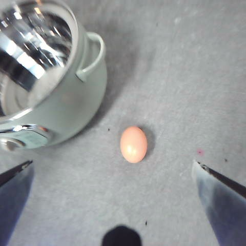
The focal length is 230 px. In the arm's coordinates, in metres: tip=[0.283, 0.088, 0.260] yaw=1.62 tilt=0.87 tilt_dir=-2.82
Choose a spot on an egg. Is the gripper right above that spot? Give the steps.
Egg: pixel (134, 144)
Where the gripper would land: (166, 209)
Offset right in the picture ~ -0.036 m
Offset up in the picture ~ 0.090 m
Picture right, in the arm's axes = (cos(yaw), sin(yaw)) = (cos(1.62), sin(1.62)) = (-0.049, 0.999)
Picture up, in the arm's axes = (-sin(yaw), cos(yaw)) = (-0.999, -0.049)
Move = offset right * picture right + offset up * picture up = -0.036 * (-0.049, 0.999) + 0.090 * (-0.999, -0.049) = (-0.088, -0.040) m
Target = tip + move = (0.283, 0.088) + (-0.088, -0.040) = (0.195, 0.048) m
Distance to move = sqrt((-0.088)**2 + (-0.040)**2) = 0.097 m
Lined up (within 0.02 m)? 0.097 >= 0.02, so no
